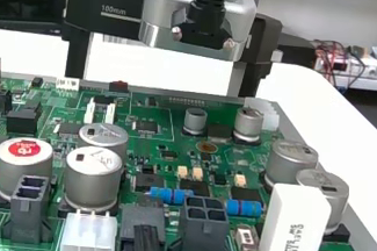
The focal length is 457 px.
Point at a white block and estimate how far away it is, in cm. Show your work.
Location: (290, 227)
Opposite edges: (264, 225), (321, 239)
Apparent span = sqrt((321 - 264)**2 + (239 - 225)**2) = 59 px
Real span ~ 1.6 cm
Depth = focal length * real span / apparent span = 457 * 1.6 / 59 = 12.4 cm
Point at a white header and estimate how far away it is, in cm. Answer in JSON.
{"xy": [90, 244], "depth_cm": 12.3}
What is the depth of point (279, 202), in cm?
12.9
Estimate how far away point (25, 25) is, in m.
1.770
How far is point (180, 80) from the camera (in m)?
0.706
